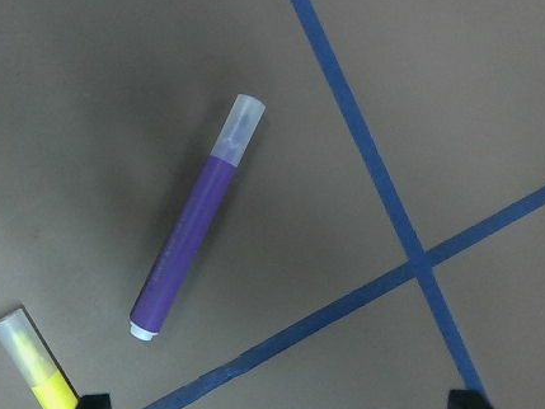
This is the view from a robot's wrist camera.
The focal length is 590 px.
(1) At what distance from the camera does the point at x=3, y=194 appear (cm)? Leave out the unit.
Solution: 27.6
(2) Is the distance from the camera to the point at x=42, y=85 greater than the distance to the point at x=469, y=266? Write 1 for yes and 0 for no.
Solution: 0
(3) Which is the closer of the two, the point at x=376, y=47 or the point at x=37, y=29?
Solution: point at x=37, y=29
